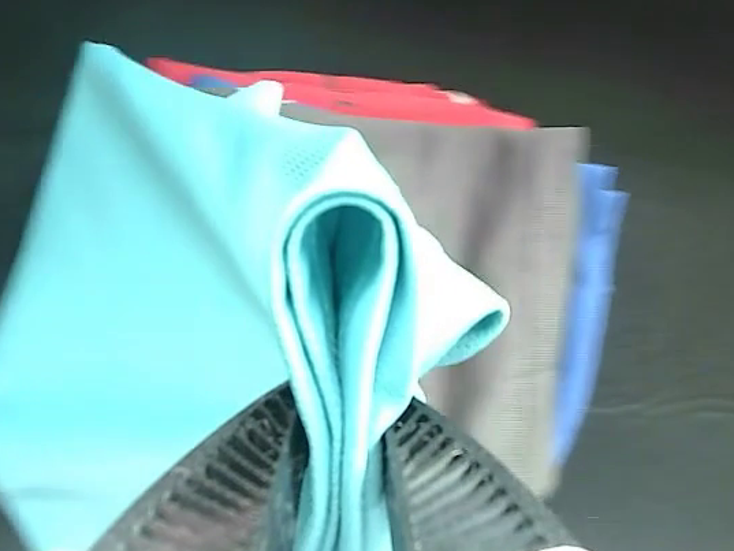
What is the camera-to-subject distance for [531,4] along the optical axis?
0.37 metres

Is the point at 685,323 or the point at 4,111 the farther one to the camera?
the point at 685,323

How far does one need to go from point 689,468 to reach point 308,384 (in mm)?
347

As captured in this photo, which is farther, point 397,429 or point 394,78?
point 394,78

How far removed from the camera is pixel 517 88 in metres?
0.36

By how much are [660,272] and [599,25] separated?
0.513 feet

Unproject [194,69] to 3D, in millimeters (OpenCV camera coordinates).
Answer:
(-80, -96, 290)

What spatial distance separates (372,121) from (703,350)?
0.839 ft

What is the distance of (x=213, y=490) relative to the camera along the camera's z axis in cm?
9.2

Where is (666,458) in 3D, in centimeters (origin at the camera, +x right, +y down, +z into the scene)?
(17.7, 10.8, 36.9)

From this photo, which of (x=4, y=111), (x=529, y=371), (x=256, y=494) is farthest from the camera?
(x=529, y=371)

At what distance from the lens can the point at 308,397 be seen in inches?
4.35

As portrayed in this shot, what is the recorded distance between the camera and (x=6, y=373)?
0.762ft

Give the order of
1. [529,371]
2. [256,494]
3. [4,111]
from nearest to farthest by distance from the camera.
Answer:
1. [256,494]
2. [4,111]
3. [529,371]

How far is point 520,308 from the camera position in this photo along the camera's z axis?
320mm

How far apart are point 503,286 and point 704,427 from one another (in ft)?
0.58

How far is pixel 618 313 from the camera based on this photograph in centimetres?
36.6

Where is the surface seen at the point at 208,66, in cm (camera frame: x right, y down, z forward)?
(-7.4, -9.8, 29.3)

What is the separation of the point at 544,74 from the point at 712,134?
13.3cm

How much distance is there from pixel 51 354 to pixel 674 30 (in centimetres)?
41.0

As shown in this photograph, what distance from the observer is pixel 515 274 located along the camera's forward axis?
321 mm

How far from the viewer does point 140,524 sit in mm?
85
